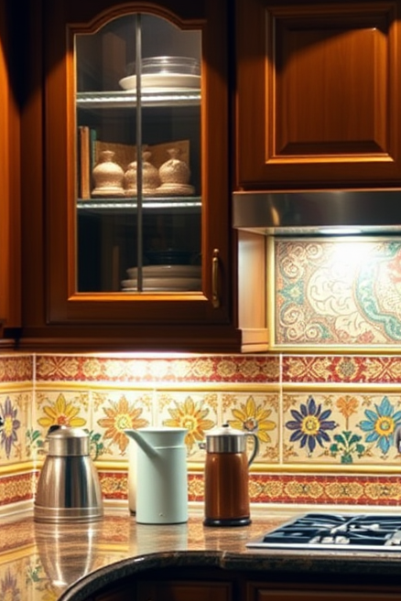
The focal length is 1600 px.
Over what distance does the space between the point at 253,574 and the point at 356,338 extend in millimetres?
857

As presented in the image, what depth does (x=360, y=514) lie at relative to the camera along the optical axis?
4111 millimetres

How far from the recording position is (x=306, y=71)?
3.84 meters

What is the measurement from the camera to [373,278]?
4.18 m

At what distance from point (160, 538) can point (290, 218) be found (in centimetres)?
82

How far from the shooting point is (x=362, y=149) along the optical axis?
3.81 m

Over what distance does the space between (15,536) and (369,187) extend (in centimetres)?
120

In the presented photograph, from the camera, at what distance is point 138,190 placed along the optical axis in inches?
156

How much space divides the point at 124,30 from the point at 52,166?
384mm

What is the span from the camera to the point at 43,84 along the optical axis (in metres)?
4.04

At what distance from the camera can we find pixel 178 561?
11.7 feet

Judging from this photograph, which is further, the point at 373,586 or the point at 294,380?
the point at 294,380

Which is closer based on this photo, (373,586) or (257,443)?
(373,586)

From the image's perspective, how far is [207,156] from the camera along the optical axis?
3.93m

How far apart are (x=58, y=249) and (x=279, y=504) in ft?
2.99

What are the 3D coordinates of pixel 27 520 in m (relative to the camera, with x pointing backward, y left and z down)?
(-4.19, 0.46, 0.58)

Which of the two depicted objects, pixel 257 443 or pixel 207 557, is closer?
pixel 207 557

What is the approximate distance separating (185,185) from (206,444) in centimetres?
64

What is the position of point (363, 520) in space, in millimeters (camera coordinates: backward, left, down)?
(-3938, -405, 547)

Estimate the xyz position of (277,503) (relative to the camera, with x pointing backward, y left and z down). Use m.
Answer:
(-4.26, -0.21, 0.54)

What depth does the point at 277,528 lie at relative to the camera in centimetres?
386
